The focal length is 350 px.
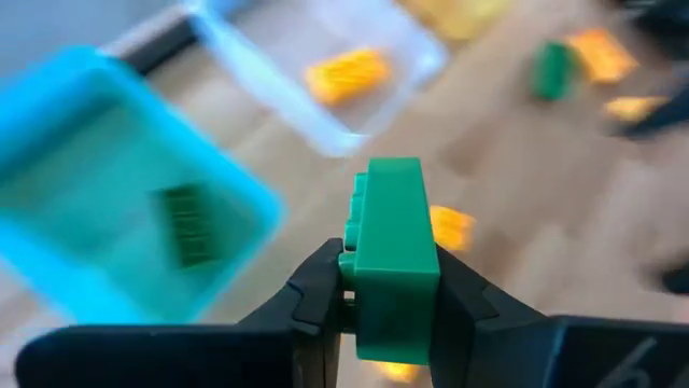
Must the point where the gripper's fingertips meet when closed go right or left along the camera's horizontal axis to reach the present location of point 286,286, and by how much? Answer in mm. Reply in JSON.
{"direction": "left", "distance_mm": 23}

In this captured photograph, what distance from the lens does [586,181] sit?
0.375 meters

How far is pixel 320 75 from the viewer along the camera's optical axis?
1.043ft

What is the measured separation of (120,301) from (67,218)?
76 millimetres

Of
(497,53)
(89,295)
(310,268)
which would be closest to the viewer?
(310,268)

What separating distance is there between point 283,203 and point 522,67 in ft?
1.056

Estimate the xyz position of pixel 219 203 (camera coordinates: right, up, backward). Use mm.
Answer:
(-105, -5, -287)

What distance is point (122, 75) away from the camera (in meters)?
0.243

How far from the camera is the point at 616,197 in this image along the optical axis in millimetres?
377

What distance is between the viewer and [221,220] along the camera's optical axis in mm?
284

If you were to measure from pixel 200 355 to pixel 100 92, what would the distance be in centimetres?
31.1

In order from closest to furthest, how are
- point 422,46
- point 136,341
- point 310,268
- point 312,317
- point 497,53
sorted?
point 136,341 → point 312,317 → point 310,268 → point 422,46 → point 497,53

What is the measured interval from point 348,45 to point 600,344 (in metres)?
0.365

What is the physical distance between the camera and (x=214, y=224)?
281mm

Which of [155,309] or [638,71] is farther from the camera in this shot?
[638,71]

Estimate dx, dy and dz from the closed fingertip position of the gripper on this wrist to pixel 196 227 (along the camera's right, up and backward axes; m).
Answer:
(-0.121, -0.004, -0.147)

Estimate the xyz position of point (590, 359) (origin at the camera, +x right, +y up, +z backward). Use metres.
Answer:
(0.026, -0.017, -0.037)

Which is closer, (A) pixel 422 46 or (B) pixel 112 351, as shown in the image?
(B) pixel 112 351

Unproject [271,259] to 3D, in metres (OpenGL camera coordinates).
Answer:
(-0.061, -0.050, -0.283)

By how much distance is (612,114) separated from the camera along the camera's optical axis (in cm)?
41.4

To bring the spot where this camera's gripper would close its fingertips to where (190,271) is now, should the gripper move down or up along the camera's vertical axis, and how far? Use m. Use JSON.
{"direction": "down", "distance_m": 0.034}

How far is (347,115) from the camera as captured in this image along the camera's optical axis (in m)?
0.334

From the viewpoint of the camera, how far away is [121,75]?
0.244 metres

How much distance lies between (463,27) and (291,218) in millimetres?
299

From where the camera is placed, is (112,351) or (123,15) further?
(123,15)

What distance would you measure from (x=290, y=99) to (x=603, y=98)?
15.17 inches

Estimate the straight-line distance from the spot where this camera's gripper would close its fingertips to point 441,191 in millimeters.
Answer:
240
